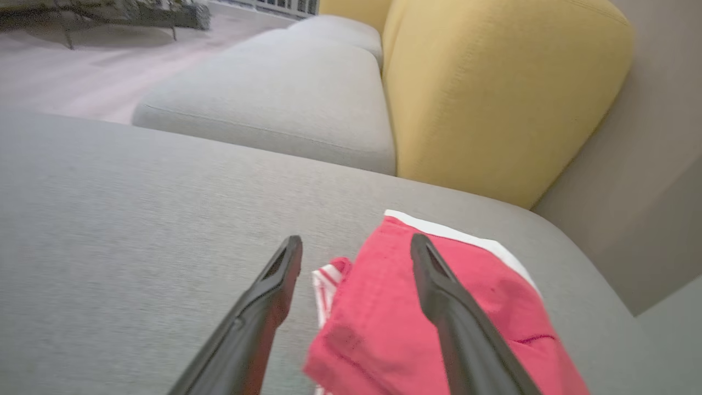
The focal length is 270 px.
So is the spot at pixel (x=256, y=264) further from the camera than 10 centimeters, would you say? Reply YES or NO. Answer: YES.
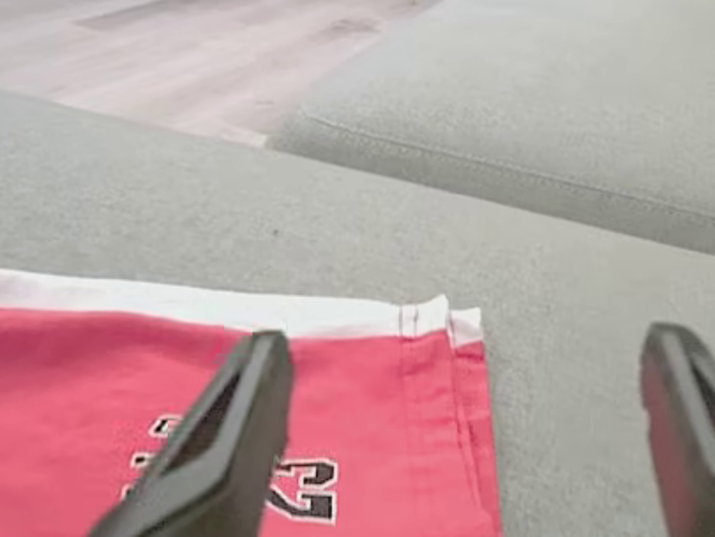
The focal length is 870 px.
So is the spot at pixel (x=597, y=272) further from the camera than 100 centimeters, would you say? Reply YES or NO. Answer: NO.
